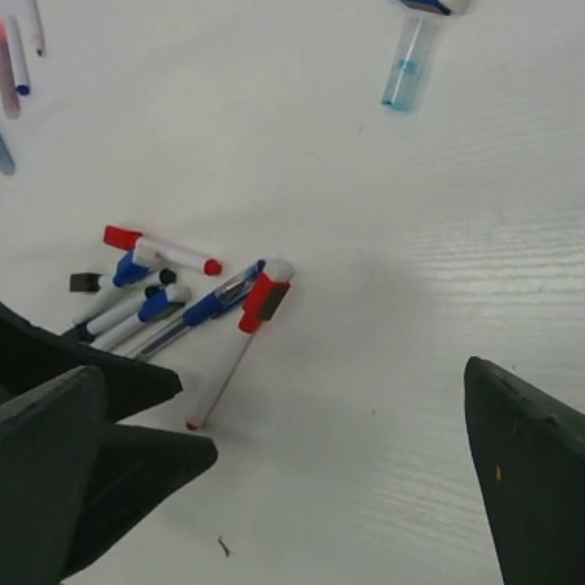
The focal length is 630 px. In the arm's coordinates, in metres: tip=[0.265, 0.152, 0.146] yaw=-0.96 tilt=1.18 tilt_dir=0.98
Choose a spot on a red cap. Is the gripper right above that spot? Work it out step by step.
Red cap: at (123, 238)
Spot straight below the gripper: (499, 383)
Gap right in the picture ≈ -0.231 m
Gap up in the picture ≈ 0.096 m
Picture right, in the arm's axes = (cos(yaw), sin(yaw)) = (cos(-0.96), sin(-0.96)) = (0.574, -0.819)
Picture up, in the arm's axes = (-sin(yaw), cos(yaw)) = (0.819, 0.574)
Move = gap right × picture right + gap up × picture up = -0.231 × (0.574, -0.819) + 0.096 × (0.819, 0.574) = (-0.054, 0.244) m
Target = tip + move = (0.265, 0.152) + (-0.054, 0.244) = (0.211, 0.396) m
Distance to move = √((-0.054)² + 0.244²) = 0.250 m
Lined up (within 0.02 m)? 0.250 ≥ 0.02, so no
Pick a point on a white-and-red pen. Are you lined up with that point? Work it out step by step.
White-and-red pen: at (272, 289)
Spot straight below the gripper: (499, 383)
Gap right in the picture ≈ -0.107 m
Gap up in the picture ≈ 0.049 m
Picture right, in the arm's axes = (cos(yaw), sin(yaw)) = (cos(-0.96), sin(-0.96)) = (0.574, -0.819)
Picture up, in the arm's axes = (-sin(yaw), cos(yaw)) = (0.819, 0.574)
Move = gap right × picture right + gap up × picture up = -0.107 × (0.574, -0.819) + 0.049 × (0.819, 0.574) = (-0.021, 0.116) m
Target = tip + move = (0.265, 0.152) + (-0.021, 0.116) = (0.244, 0.268) m
Distance to move = √((-0.021)² + 0.116²) = 0.118 m
Lined up (within 0.02 m)? 0.118 ≥ 0.02, so no
